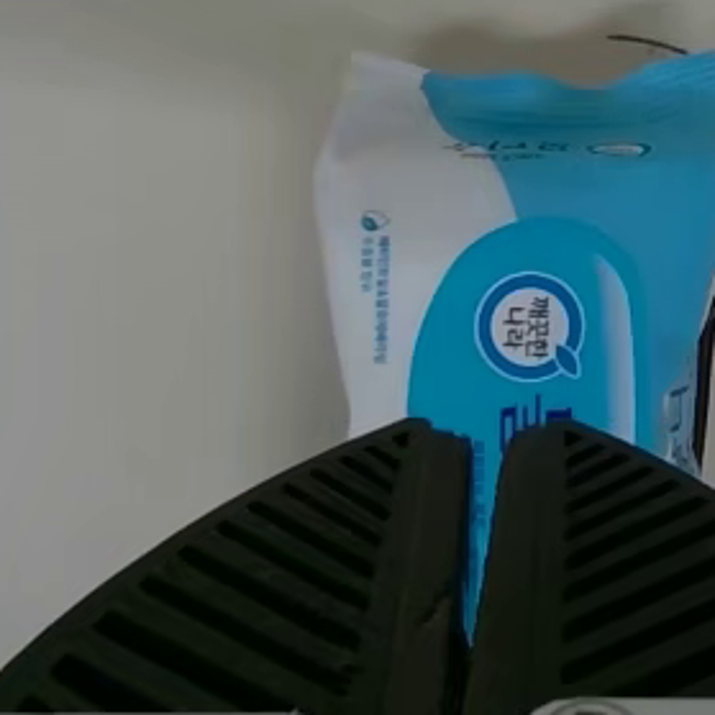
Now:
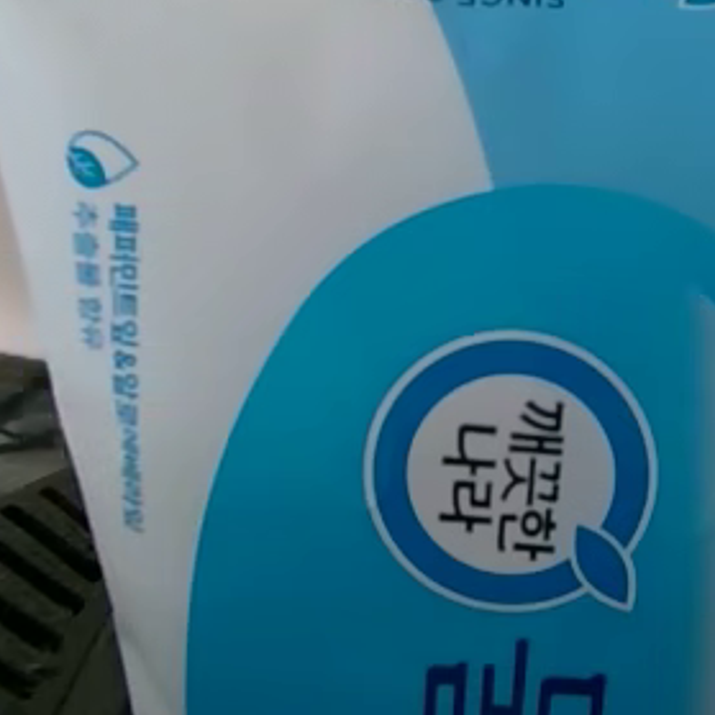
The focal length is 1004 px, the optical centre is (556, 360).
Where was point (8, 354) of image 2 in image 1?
hidden
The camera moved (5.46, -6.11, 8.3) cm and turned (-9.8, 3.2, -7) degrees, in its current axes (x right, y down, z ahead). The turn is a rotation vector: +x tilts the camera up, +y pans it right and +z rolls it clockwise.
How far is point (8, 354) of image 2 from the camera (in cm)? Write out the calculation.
Same point in image 1: hidden, so can't triangulate
Depth by eye ≈ 14.2 cm
